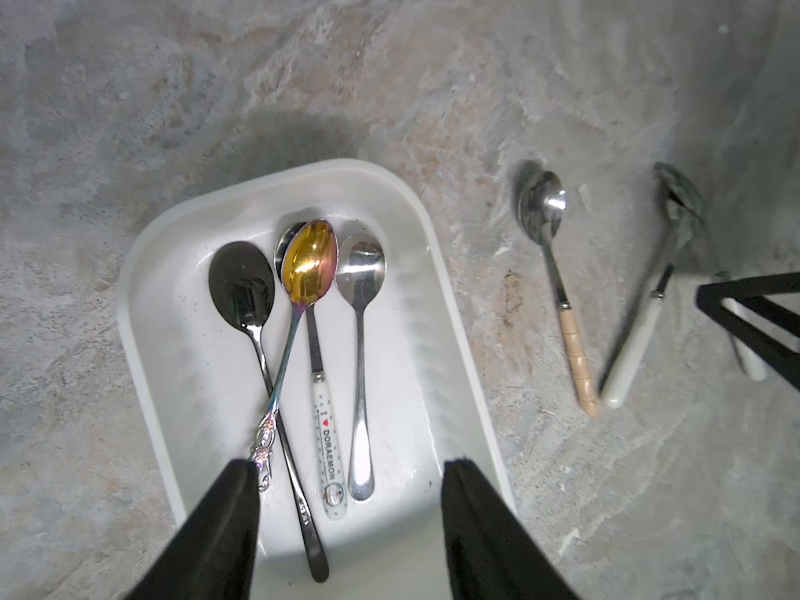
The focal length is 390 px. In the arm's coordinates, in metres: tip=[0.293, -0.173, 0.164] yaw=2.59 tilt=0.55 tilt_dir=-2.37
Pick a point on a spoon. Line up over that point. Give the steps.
Spoon: at (363, 255)
Where the gripper would land: (314, 356)
Gap right in the picture ≈ 0.031 m
Gap up in the picture ≈ 0.061 m
Picture right, in the arm's axes = (cos(yaw), sin(yaw)) = (cos(2.59), sin(2.59)) = (-0.852, 0.524)
Picture up, in the arm's axes = (-sin(yaw), cos(yaw)) = (-0.524, -0.852)
Move = gap right · picture right + gap up · picture up = 0.031 · (-0.852, 0.524) + 0.061 · (-0.524, -0.852) = (-0.058, -0.036) m
New position = tip + move = (0.293, -0.173) + (-0.058, -0.036) = (0.235, -0.209) m
Distance to move = √((-0.058)² + (-0.036)²) = 0.068 m
Already lined up (within 0.02 m)? 0.068 ≥ 0.02, so no
